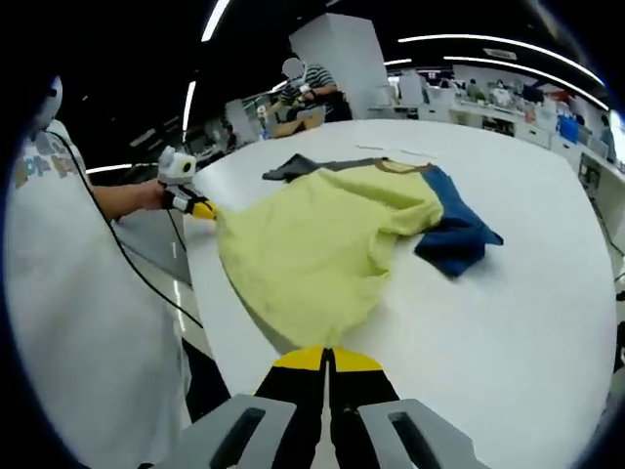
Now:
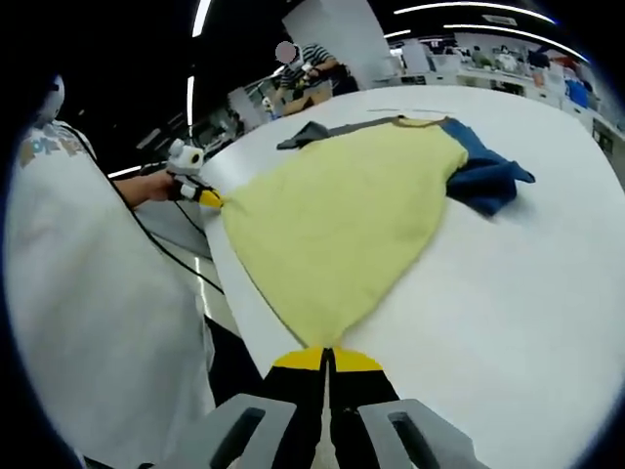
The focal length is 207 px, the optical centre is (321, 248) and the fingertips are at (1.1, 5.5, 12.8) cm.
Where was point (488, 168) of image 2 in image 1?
[459, 231]
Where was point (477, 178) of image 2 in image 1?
[446, 241]
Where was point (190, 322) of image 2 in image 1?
[170, 346]
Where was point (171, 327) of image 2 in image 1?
[153, 349]
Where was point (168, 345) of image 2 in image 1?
[150, 366]
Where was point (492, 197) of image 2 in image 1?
[458, 261]
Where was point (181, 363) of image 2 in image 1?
[161, 385]
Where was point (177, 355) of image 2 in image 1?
[158, 376]
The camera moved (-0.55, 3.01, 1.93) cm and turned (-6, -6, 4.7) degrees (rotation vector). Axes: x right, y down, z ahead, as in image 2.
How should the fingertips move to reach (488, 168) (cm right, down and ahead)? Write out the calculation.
Same point in image 1: (459, 231)
Lens distortion: too large to triangulate
Estimated depth ~ 13.6 cm
Right of the camera ~ 15.7 cm
Down from the camera ~ -7.6 cm
Offset = (right, down, depth) - fingertips = (15.7, -7.6, 13.6) - (1.1, 5.5, 12.8) = (14.6, -13.1, 0.8) cm
Between the fingers? no
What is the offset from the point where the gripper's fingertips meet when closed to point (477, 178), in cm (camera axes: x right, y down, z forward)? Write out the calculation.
Same point in image 1: (446, 241)
Lens distortion: too large to triangulate
Estimated depth ~ 14.7 cm
Right of the camera ~ 14.7 cm
Down from the camera ~ -6.7 cm
Offset = (right, down, depth) - fingertips = (14.7, -6.7, 14.7) - (1.1, 5.5, 12.8) = (13.6, -12.2, 1.9) cm
Between the fingers? no
